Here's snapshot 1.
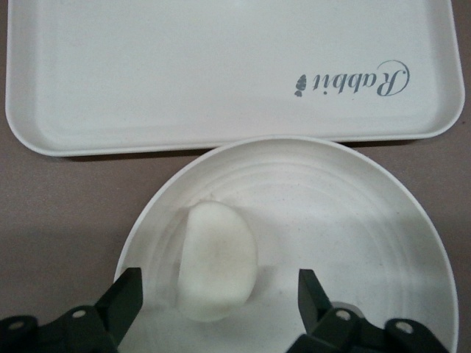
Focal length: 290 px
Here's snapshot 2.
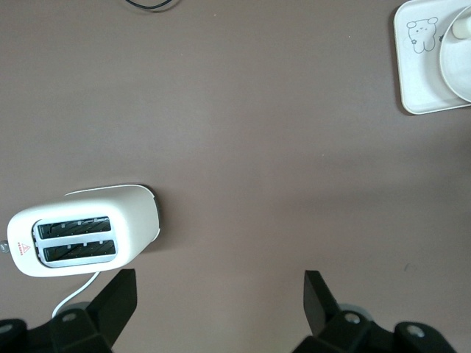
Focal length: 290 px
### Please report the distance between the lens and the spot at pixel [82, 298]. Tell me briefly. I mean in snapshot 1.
Estimated at 18.0 cm.

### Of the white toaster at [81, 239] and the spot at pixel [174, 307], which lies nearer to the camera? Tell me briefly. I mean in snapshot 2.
The white toaster at [81, 239] is nearer the lens.

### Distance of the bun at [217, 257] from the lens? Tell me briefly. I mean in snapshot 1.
The bun at [217, 257] sits about 15.6 cm away.

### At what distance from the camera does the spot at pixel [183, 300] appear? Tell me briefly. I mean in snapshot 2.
About 66.5 cm.

